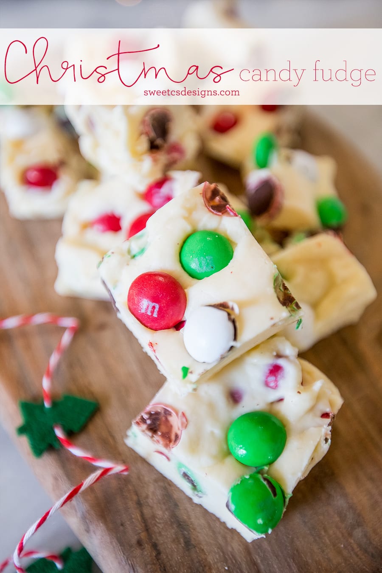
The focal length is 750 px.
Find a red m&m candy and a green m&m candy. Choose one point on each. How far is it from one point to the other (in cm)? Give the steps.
Red m&m candy: pixel (157, 300), depth ≈ 16.1 cm
Green m&m candy: pixel (257, 502), depth ≈ 16.4 cm
Offset in the image plane ≈ 4.9 cm
Depth offset = 16.4 - 16.1 = 0.3 cm
Total distance = √(offset in the image plane² + depth offset²) = √(4.9² + 0.3²) = 4.9 cm
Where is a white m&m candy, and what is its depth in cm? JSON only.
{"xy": [208, 334], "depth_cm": 15.8}
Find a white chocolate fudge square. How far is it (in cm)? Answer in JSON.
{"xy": [215, 410], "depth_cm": 17.5}
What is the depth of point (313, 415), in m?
0.173
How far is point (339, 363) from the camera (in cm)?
20.3
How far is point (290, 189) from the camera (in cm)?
21.3
